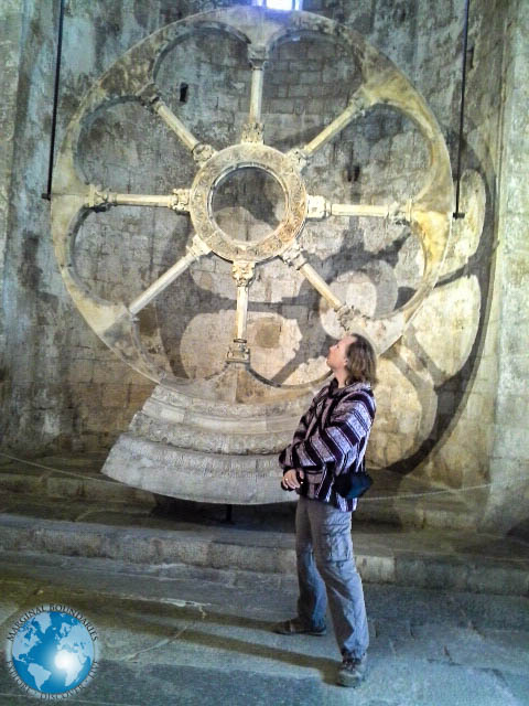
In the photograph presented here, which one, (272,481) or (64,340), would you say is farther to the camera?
(64,340)

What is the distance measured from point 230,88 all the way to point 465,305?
399 centimetres

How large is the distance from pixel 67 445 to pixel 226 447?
3.07 meters

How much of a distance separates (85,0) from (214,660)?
675cm

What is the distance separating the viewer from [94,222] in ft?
22.4

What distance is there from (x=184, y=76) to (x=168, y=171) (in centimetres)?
117

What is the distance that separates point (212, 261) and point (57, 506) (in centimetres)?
362

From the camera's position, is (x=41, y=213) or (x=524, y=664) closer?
(x=524, y=664)

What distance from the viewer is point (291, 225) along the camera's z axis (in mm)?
4711

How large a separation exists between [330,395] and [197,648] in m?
1.33

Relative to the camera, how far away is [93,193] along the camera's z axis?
4.77 metres

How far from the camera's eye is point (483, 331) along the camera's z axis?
16.8 ft

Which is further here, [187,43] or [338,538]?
[187,43]

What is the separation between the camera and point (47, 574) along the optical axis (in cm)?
359

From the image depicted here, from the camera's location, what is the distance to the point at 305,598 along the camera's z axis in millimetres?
2969

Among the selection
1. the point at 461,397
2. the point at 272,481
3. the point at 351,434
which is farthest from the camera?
the point at 461,397

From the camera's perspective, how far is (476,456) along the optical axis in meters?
5.08

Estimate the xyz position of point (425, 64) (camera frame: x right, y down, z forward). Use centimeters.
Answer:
(174, -310, 648)

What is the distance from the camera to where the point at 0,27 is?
564cm

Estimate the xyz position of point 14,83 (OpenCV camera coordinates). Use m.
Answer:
(-2.34, -2.53, 5.64)

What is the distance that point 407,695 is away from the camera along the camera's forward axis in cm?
248

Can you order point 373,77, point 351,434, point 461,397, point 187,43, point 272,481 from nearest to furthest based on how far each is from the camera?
point 351,434
point 272,481
point 373,77
point 461,397
point 187,43

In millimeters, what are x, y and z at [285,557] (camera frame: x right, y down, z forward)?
(136, 1297, 3816)
